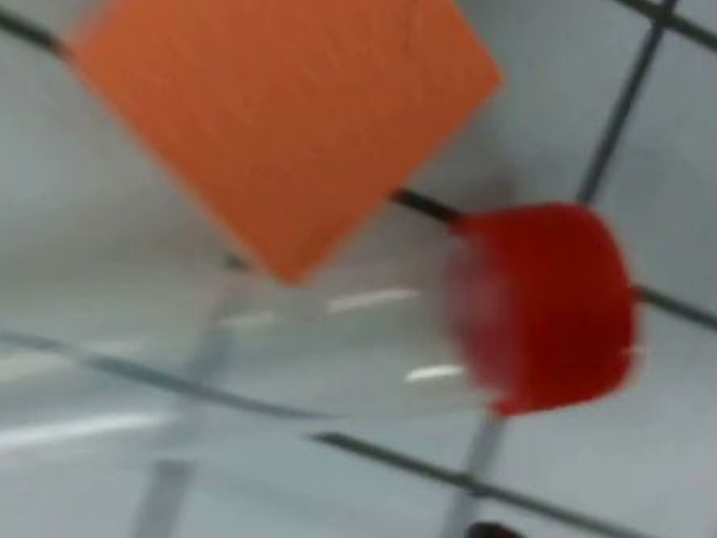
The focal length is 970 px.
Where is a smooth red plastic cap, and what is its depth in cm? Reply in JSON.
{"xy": [542, 304], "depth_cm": 15.0}
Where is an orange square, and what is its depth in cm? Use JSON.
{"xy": [278, 73], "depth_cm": 13.3}
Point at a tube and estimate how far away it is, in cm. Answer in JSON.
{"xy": [212, 360], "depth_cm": 15.9}
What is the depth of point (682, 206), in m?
0.162
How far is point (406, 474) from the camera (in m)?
0.166
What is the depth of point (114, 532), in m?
0.159
